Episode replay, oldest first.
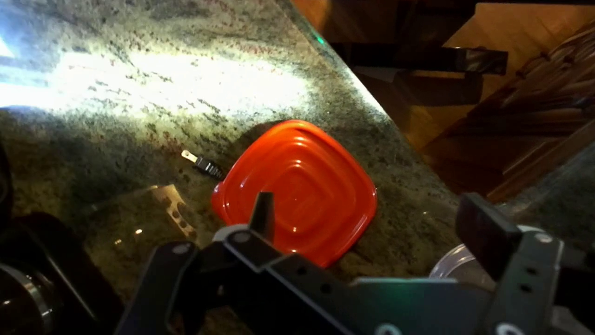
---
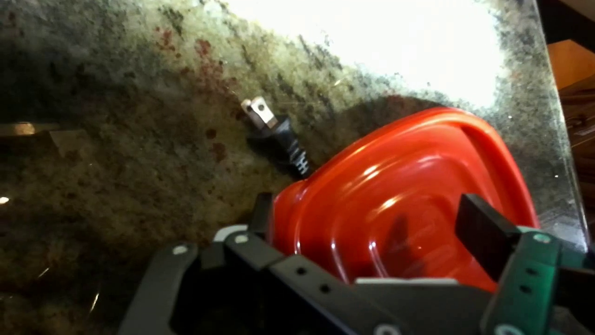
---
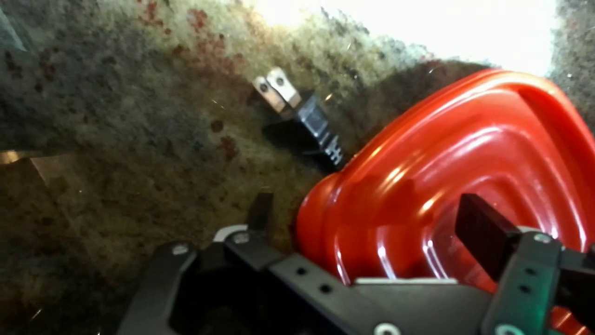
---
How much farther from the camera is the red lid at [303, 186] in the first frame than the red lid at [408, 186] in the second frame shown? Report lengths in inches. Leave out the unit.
6.9
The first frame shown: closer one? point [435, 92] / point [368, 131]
point [368, 131]
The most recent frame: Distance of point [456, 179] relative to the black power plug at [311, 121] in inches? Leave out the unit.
3.2
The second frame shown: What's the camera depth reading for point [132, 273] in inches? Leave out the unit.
7.7
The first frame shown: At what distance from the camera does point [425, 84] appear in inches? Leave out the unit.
46.7
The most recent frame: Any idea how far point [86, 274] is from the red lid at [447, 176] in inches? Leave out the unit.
6.7
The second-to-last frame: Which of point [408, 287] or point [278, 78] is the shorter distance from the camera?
point [408, 287]
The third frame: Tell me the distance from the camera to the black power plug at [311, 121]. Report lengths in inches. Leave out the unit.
5.5
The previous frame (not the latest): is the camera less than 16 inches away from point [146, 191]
Yep
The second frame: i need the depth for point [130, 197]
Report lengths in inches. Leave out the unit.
7.5
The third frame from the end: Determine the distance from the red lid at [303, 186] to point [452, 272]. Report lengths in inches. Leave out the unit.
6.7
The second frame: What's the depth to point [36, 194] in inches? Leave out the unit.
7.2
